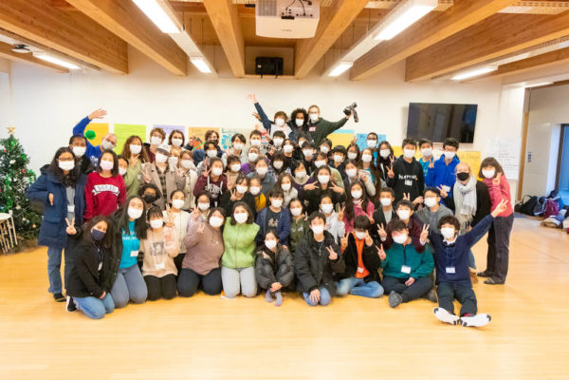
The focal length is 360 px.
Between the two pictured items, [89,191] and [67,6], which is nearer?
[89,191]

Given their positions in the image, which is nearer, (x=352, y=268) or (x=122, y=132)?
(x=352, y=268)

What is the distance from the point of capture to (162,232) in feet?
13.0

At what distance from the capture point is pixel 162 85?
7.66 meters

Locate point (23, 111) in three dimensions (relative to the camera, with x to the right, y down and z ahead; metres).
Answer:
(-5.51, -1.65, 7.59)

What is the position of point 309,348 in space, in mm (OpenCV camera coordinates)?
(215, 1352, 3082)

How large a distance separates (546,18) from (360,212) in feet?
9.89

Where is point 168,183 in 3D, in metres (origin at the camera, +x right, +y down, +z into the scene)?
(-1.45, -0.08, 4.49)

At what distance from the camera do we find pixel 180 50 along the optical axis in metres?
7.00

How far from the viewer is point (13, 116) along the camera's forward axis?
24.9 feet

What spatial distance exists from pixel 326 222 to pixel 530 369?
2.29 m

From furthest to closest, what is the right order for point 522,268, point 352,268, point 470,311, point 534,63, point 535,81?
1. point 535,81
2. point 534,63
3. point 522,268
4. point 352,268
5. point 470,311

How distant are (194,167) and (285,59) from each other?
399 centimetres

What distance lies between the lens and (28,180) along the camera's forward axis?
6.45 metres

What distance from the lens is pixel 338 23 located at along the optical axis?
153 inches

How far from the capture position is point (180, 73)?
285 inches

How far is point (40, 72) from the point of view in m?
7.54

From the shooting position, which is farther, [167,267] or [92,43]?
[92,43]

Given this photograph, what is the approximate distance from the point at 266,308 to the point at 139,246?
1541 millimetres

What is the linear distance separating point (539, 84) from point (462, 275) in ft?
19.6

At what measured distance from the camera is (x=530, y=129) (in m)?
10.3

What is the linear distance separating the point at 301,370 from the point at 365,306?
1.34 m

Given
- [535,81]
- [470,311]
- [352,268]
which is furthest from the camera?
[535,81]
